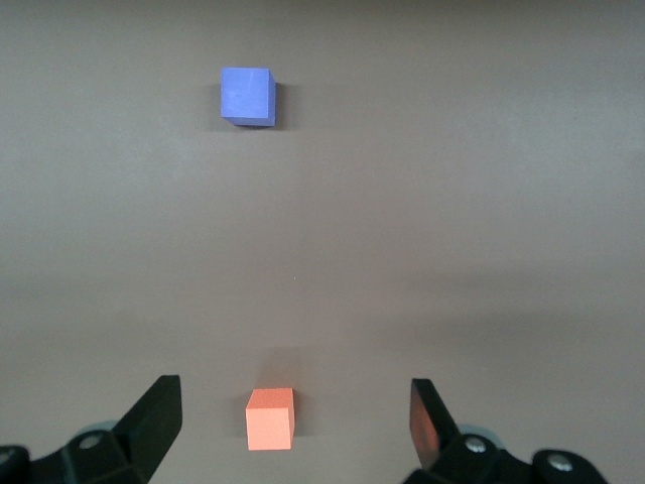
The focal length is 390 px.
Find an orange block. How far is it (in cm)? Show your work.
Position in the image: (270, 417)
Edge pixels: (246, 418), (294, 418)
Apparent span = 294 - 246 = 48 px
Real span ≈ 6.8 cm
Distance from the camera = focal length × real span / apparent span = 390 × 6.8 / 48 = 55.2 cm
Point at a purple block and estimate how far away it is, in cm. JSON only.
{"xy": [247, 96], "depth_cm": 47.5}
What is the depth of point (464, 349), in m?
0.582
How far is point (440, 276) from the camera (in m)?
0.568
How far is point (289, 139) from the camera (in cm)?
54.1
